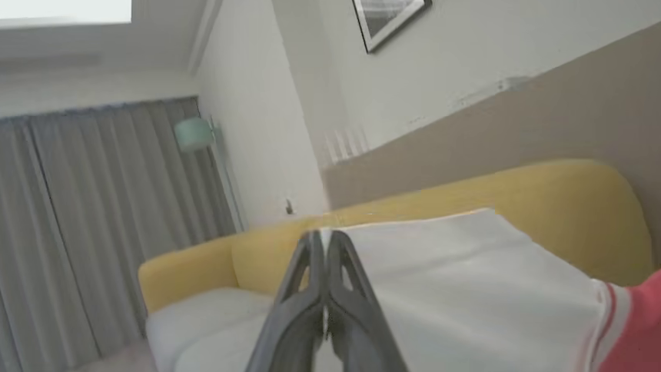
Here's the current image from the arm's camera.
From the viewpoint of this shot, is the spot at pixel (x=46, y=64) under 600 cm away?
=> Yes
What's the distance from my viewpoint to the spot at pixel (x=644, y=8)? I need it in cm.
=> About 93 cm
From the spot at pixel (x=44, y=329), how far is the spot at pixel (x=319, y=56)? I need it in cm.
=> About 284 cm
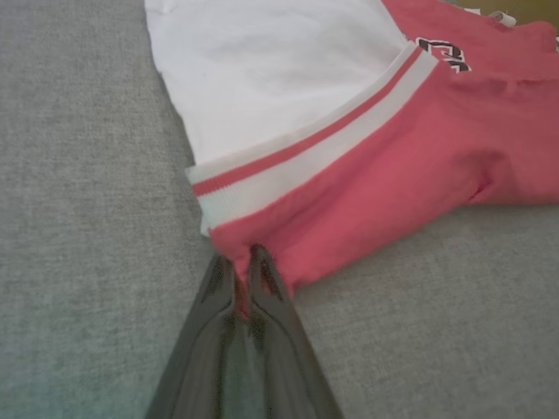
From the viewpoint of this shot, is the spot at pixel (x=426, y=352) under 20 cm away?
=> Yes
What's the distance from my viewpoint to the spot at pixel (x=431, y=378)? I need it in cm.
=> About 10 cm
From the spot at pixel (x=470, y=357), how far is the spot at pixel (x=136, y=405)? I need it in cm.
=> About 11 cm
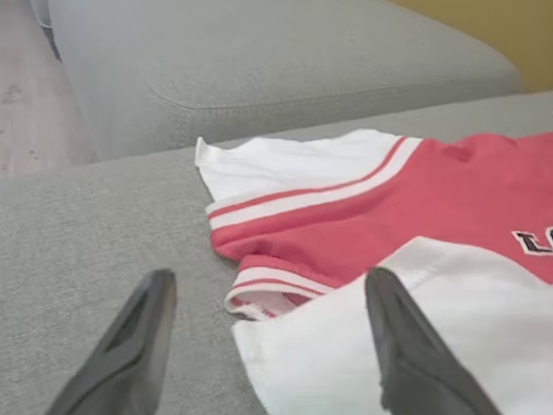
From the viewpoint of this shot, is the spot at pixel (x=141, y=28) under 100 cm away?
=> Yes
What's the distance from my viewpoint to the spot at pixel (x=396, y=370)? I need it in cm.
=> About 8 cm
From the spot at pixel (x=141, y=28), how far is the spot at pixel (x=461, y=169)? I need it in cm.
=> About 52 cm
